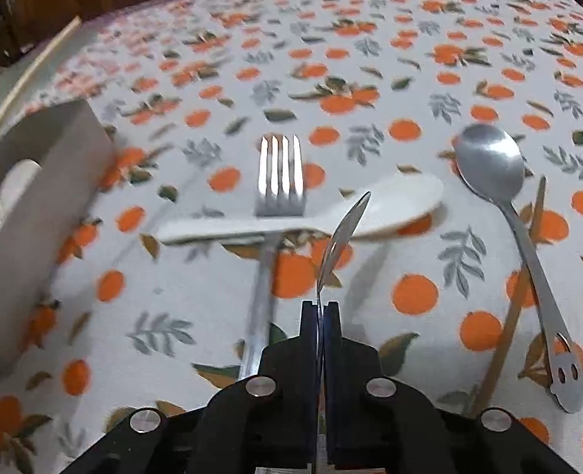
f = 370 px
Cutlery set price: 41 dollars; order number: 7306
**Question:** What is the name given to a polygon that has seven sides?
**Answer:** A polygon with seven sides is called a heptagon.

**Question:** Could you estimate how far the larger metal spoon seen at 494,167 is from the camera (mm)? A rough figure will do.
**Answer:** I'd estimate 177 millimeters.

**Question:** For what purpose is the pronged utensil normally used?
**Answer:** It is normally used for picking up pieces of food when eating.

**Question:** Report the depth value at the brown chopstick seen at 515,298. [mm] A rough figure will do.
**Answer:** I'd estimate 145 millimeters.

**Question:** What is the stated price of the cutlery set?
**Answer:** 41 dollars

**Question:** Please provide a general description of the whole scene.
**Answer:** Several eating utensils, including a fork, spoons and a thin brown stick, lie on a pale cloth printed with orange shapes and green leaves. A dark gripper at the bottom of the view holds a thin metallic utensil seen edge-on. Part of a grey container is visible at the left.

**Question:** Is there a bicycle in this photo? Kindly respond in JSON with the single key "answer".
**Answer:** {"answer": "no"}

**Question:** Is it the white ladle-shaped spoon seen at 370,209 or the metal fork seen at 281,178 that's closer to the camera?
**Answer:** Closer: the white ladle-shaped spoon

